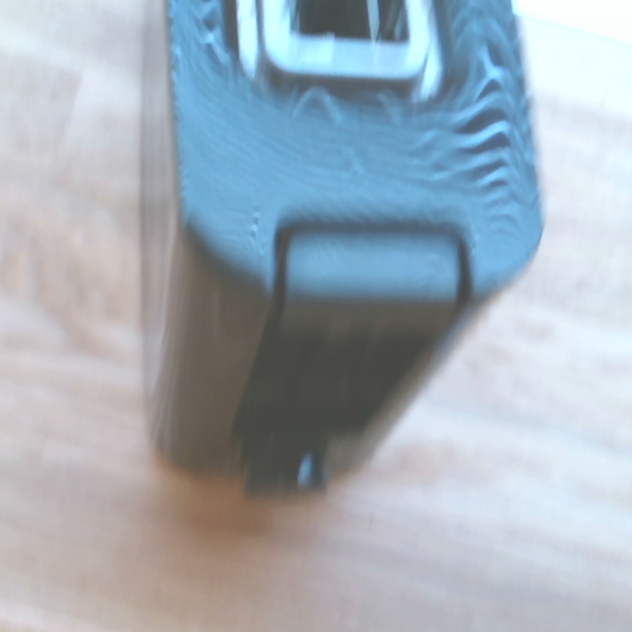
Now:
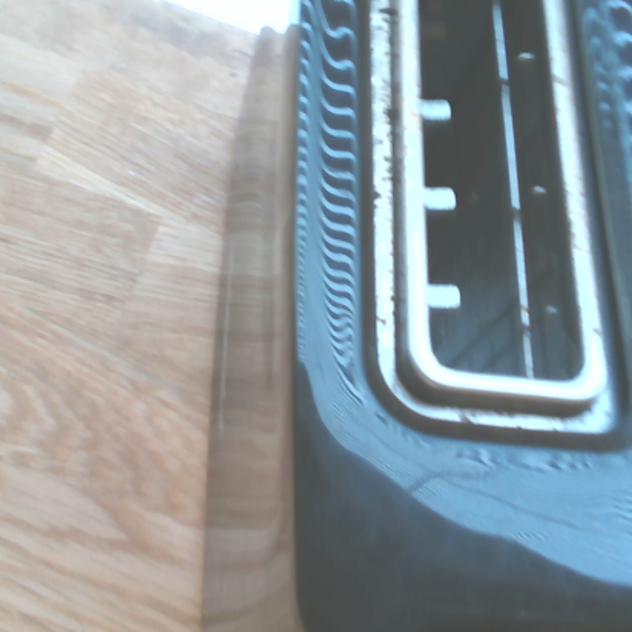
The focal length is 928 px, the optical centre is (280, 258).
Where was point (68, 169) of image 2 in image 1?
out of view
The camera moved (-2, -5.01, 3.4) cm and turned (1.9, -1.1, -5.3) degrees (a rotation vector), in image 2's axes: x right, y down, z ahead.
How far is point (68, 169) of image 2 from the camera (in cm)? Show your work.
Same point in image 1: out of view, so can't triangulate
Depth by eye ≈ 32.2 cm
